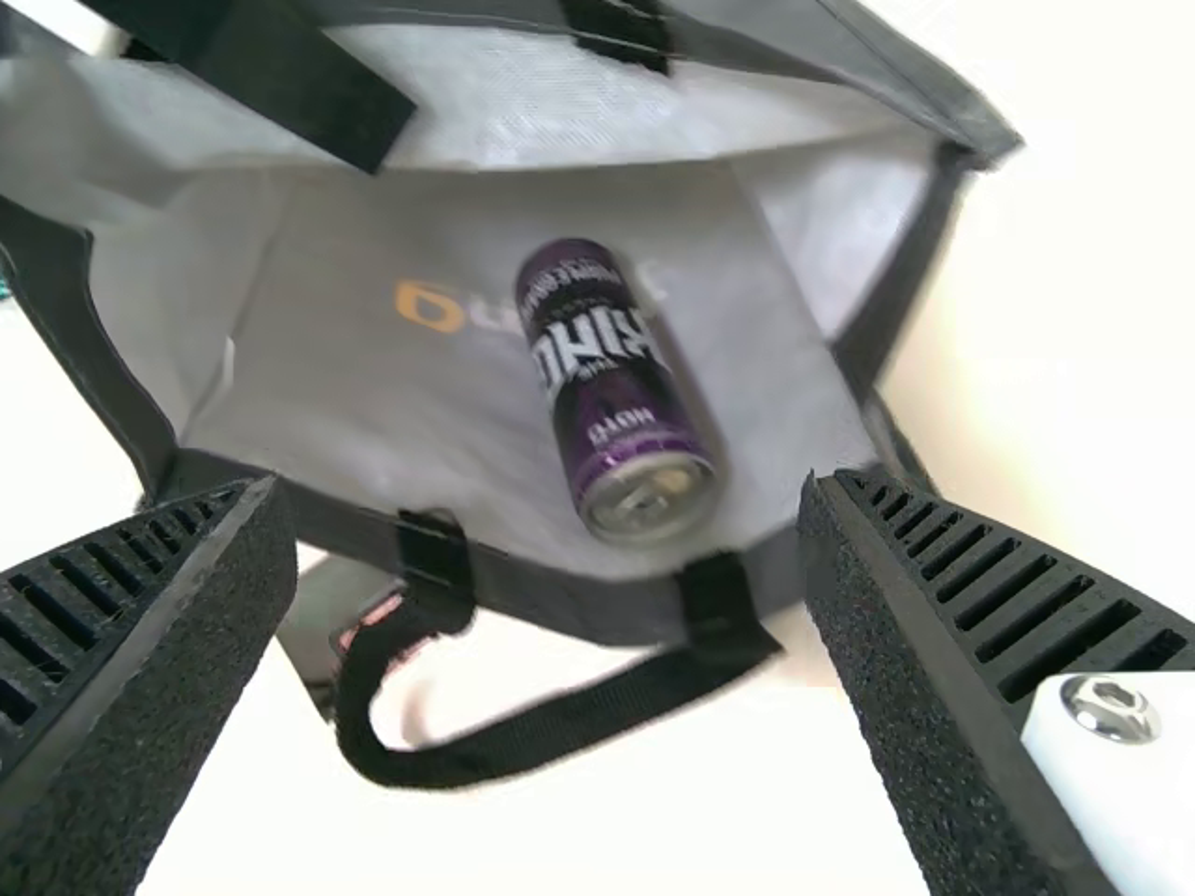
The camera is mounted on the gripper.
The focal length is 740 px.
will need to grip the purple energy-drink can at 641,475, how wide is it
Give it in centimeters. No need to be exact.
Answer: 5
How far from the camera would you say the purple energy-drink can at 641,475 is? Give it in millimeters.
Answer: 272
